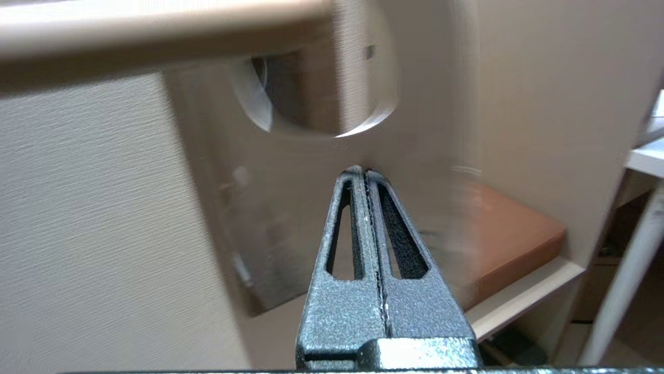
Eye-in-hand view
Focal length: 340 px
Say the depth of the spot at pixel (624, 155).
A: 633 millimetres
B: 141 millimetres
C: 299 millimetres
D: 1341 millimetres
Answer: A
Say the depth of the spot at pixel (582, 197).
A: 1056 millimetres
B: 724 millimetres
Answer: B
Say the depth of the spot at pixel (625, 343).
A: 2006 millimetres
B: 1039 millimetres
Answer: B
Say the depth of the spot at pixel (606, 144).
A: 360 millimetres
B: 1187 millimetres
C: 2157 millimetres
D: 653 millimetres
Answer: D
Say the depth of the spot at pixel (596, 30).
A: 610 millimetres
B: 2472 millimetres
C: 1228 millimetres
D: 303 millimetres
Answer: A
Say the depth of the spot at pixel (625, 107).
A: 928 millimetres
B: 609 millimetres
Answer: B
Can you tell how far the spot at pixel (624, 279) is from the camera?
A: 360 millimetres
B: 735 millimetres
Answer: B
